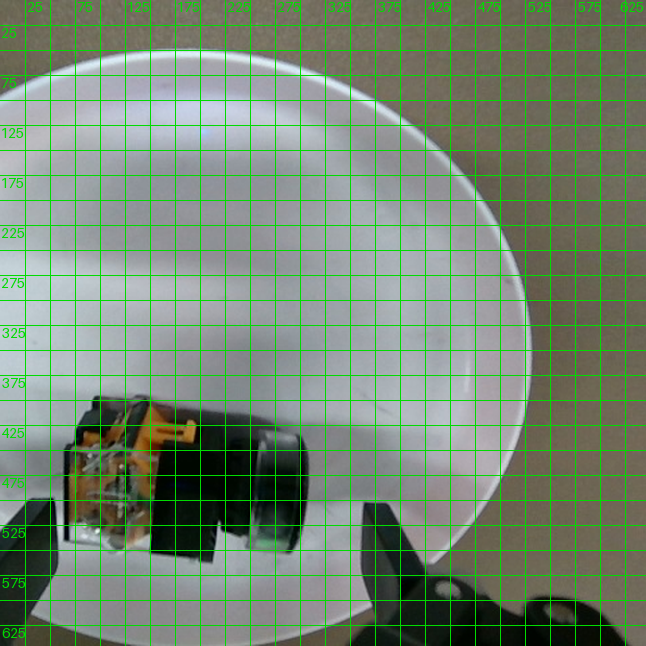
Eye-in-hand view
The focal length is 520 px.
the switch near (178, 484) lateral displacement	0.008 m to the left
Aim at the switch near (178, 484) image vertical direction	up
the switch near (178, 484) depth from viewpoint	0.141 m
